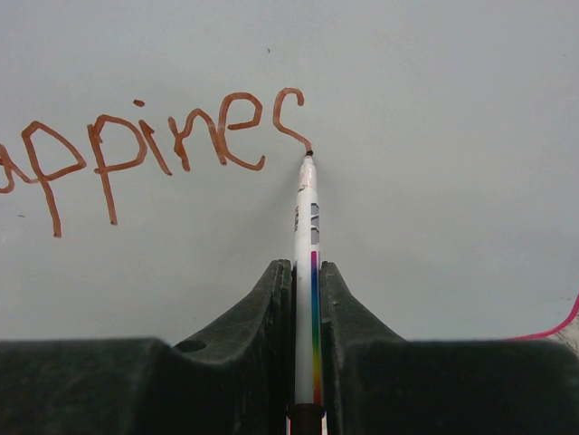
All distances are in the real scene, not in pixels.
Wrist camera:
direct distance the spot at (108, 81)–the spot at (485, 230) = 8.7 in.
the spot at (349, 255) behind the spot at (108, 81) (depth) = 2.4 in.
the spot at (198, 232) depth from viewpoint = 8.8 in.
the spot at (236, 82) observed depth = 7.1 in.
